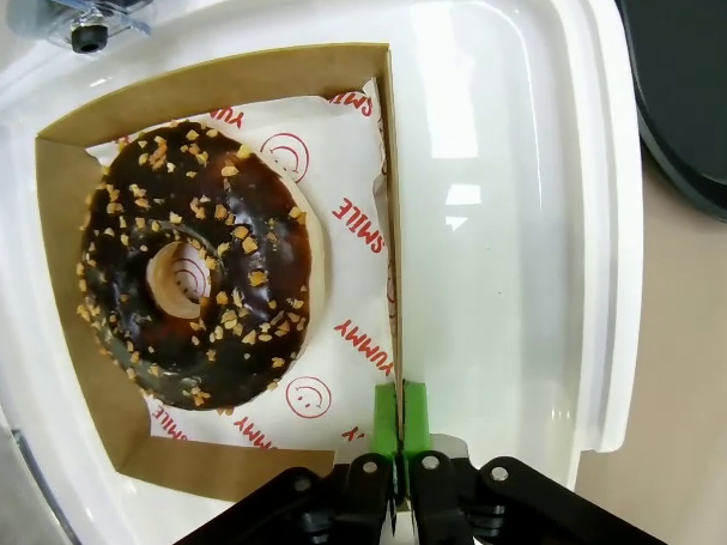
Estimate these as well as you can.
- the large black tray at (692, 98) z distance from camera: 11.3 cm
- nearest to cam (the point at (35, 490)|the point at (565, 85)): the point at (565, 85)
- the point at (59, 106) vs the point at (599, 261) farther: the point at (59, 106)
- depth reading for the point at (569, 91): 10.7 cm
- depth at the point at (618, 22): 9.3 cm
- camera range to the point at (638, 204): 10.4 cm
